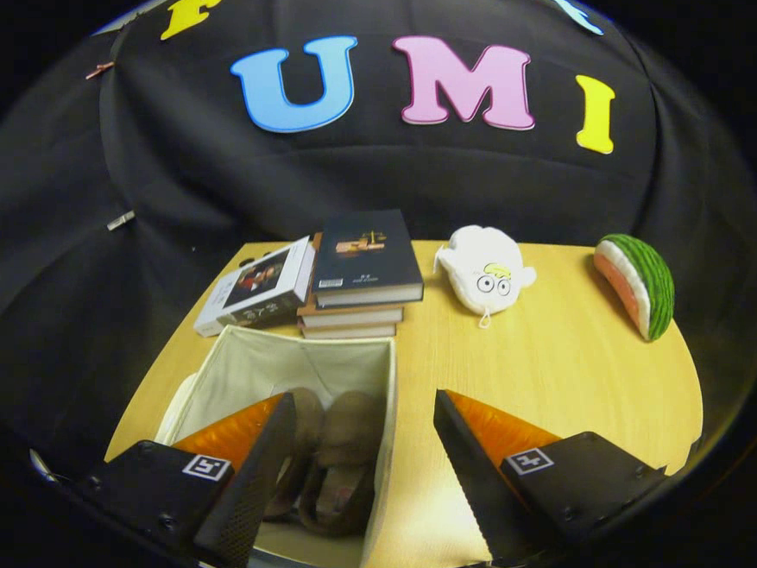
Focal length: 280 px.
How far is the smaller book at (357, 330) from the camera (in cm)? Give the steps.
Actual span ≈ 16.1 cm
Endpoints: (302, 331), (395, 330)
Apparent span = √((395 − 302)² + (331 − 330)²) = 93 px
Depth = focal length × actual span ÷ apparent span = 280 × 16.1 ÷ 93 = 48.5 cm
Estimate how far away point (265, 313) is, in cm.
46.1
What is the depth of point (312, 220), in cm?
79.8
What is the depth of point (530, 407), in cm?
32.8
